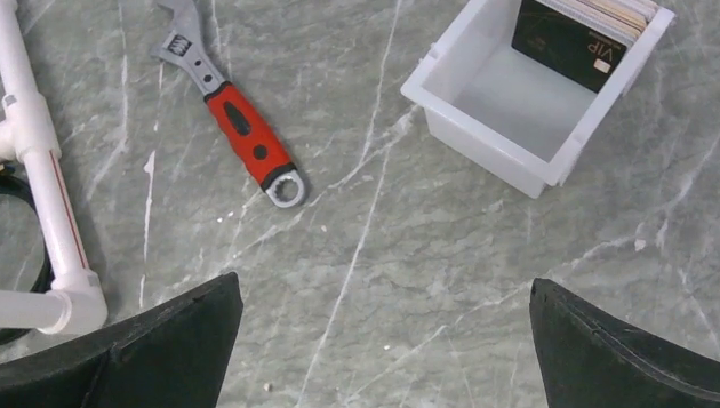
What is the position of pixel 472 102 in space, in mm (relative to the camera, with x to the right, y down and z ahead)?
(93, -83, 405)

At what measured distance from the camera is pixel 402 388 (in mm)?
359

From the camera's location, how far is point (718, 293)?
1.065 ft

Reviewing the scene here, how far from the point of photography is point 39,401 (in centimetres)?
7.1

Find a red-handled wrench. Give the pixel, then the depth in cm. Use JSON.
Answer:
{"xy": [239, 120], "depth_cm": 43.7}

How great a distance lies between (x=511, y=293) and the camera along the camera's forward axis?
0.359m

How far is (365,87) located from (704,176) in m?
0.278

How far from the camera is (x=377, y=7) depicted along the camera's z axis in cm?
45.4

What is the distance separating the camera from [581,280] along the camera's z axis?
13.76 inches

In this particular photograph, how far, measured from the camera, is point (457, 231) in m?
0.382

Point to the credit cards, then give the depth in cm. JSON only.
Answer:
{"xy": [582, 17], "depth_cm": 34.5}

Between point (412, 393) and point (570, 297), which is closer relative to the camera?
point (570, 297)

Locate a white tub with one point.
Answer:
(502, 126)

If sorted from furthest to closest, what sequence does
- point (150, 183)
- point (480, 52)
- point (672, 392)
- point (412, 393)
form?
1. point (150, 183)
2. point (480, 52)
3. point (412, 393)
4. point (672, 392)

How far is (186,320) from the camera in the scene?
0.116 meters

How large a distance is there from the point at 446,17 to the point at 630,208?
0.732 ft

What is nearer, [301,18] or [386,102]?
[386,102]

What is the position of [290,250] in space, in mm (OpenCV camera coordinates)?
(-56, 39, 410)

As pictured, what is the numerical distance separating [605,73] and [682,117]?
0.235 feet

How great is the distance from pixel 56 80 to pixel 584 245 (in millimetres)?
518
